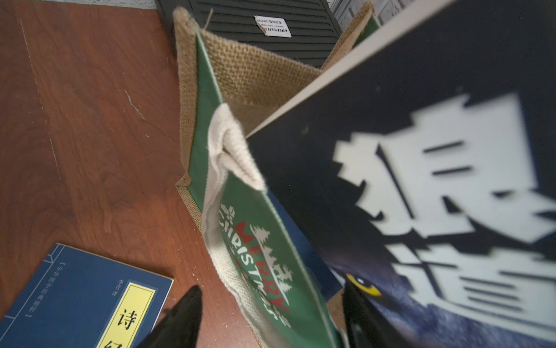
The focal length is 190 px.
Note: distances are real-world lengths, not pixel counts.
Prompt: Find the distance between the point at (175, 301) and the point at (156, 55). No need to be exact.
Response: roughly 364 millimetres

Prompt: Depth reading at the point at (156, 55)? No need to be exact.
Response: roughly 337 millimetres

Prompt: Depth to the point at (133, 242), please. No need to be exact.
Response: roughly 248 millimetres

